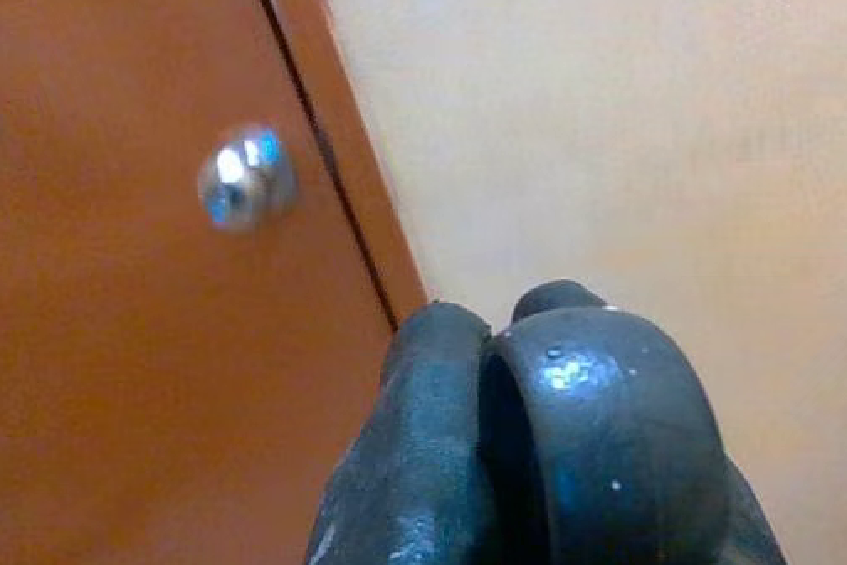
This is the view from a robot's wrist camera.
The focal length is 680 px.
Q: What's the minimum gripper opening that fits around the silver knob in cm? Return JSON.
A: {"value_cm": 8}
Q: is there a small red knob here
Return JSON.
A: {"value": false}
